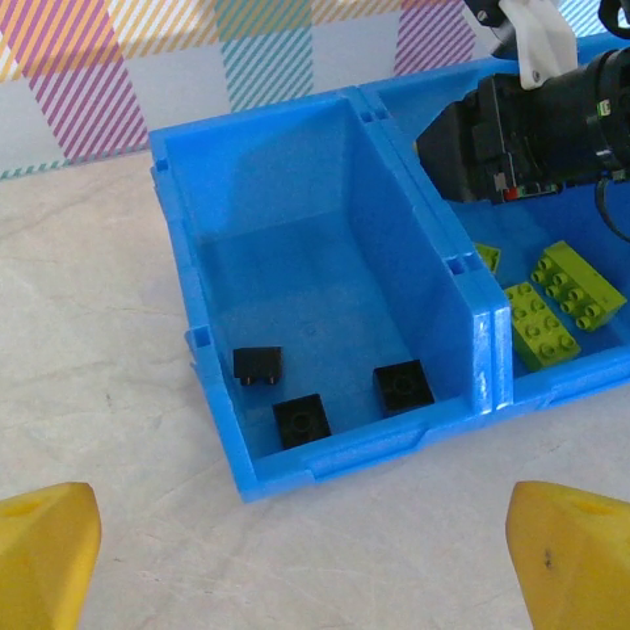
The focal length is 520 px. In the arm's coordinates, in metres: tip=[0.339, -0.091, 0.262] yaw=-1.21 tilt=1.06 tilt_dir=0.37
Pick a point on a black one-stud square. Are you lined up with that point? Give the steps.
Black one-stud square: at (299, 416)
Going straight down, the gripper lands at: (309, 621)
Gap right in the picture ≈ -0.004 m
Gap up in the picture ≈ 0.112 m
Picture right, in the arm's axes = (cos(yaw), sin(yaw)) = (cos(-1.21), sin(-1.21)) = (0.353, -0.936)
Picture up, in the arm's axes = (-sin(yaw), cos(yaw)) = (0.936, 0.353)
Move = gap right × picture right + gap up × picture up = -0.004 × (0.353, -0.936) + 0.112 × (0.936, 0.353) = (0.103, 0.043) m
Goal = tip + move = (0.339, -0.091) + (0.103, 0.043) = (0.442, -0.048) m
Distance to move = √(0.103² + 0.043²) = 0.112 m
Lined up (within 0.02 m)? 0.112 ≥ 0.02, so no
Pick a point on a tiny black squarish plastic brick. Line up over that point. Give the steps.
Tiny black squarish plastic brick: at (256, 364)
Going straight down, the gripper lands at: (309, 621)
Gap right in the picture ≈ -0.031 m
Gap up in the picture ≈ 0.147 m
Picture right, in the arm's axes = (cos(yaw), sin(yaw)) = (cos(-1.21), sin(-1.21)) = (0.353, -0.936)
Picture up, in the arm's axes = (-sin(yaw), cos(yaw)) = (0.936, 0.353)
Move = gap right × picture right + gap up × picture up = -0.031 × (0.353, -0.936) + 0.147 × (0.936, 0.353) = (0.127, 0.081) m
Goal = tip + move = (0.339, -0.091) + (0.127, 0.081) = (0.466, -0.010) m
Distance to move = √(0.127² + 0.081²) = 0.151 m
Lined up before moving (within 0.02 m)? 0.151 ≥ 0.02, so no
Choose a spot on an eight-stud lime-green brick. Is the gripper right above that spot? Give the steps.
Eight-stud lime-green brick: at (586, 295)
Going straight down, the gripper lands at: (309, 621)
Gap right in the picture ≈ 0.201 m
Gap up in the picture ≈ 0.193 m
Picture right, in the arm's axes = (cos(yaw), sin(yaw)) = (cos(-1.21), sin(-1.21)) = (0.353, -0.936)
Picture up, in the arm's axes = (-sin(yaw), cos(yaw)) = (0.936, 0.353)
Move = gap right × picture right + gap up × picture up = 0.201 × (0.353, -0.936) + 0.193 × (0.936, 0.353) = (0.252, -0.120) m
Goal = tip + move = (0.339, -0.091) + (0.252, -0.120) = (0.591, -0.211) m
Distance to move = √(0.252² + (-0.120)²) = 0.279 m
Lined up (within 0.02 m)? 0.279 ≥ 0.02, so no
